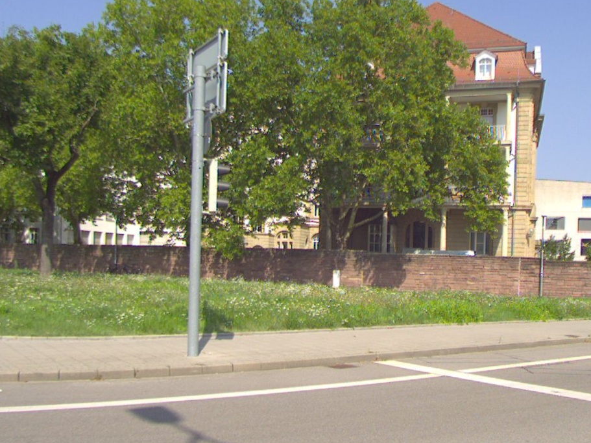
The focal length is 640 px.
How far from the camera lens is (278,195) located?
38329mm

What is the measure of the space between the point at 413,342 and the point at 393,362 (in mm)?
2196

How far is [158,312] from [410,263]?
25.8 metres

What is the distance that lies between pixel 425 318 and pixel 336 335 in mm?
4138

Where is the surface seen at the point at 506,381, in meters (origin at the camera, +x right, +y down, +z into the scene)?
(3.09, 2.26, 9.21)

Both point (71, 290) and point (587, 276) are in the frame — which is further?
point (587, 276)

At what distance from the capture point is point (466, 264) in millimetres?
37144

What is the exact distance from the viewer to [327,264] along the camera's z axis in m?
40.1

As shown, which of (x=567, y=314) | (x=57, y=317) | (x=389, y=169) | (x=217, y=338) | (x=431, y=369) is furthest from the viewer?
(x=389, y=169)

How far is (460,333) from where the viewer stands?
49.1 feet

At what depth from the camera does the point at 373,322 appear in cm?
1580

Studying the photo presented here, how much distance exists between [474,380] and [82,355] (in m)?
6.03

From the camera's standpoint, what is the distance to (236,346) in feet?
37.8

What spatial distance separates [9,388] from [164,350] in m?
3.03

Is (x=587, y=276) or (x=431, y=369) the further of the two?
(x=587, y=276)

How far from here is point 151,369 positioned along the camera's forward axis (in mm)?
9353

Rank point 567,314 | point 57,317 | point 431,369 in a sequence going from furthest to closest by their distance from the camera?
point 567,314 > point 57,317 > point 431,369

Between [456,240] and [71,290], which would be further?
[456,240]

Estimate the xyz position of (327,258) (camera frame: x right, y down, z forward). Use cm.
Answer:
(205, 226, 4004)

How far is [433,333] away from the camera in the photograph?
49.3 feet

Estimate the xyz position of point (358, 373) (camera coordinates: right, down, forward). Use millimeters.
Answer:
(977, 2255, 9741)

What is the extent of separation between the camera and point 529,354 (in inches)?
500

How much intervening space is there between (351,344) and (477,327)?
544 centimetres
